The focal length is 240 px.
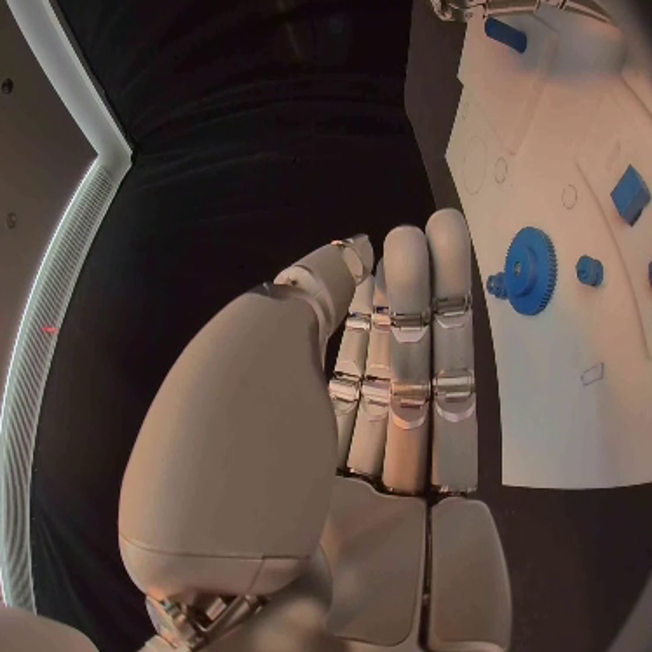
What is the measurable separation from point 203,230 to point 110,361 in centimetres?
56.7

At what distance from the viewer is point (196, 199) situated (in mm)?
878

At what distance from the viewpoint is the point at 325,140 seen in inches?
36.62

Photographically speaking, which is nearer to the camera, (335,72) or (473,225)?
(473,225)

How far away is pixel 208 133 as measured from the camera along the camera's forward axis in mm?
1017

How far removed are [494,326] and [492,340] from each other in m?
0.014

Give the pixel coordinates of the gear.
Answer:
(530, 271)

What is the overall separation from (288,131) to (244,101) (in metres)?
0.358

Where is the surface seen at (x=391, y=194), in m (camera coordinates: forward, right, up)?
(0.830, 0.251, 0.395)

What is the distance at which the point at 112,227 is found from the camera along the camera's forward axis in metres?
0.886

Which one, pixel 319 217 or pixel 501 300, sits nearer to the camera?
pixel 501 300

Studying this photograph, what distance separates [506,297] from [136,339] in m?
1.013

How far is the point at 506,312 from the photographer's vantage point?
0.686 feet

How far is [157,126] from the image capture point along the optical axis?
1.072 metres

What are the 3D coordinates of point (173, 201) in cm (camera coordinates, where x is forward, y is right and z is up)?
(88.9, -68.9, 47.1)

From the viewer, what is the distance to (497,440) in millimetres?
205

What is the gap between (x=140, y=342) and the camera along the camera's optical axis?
0.695m

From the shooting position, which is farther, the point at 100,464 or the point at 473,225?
the point at 100,464
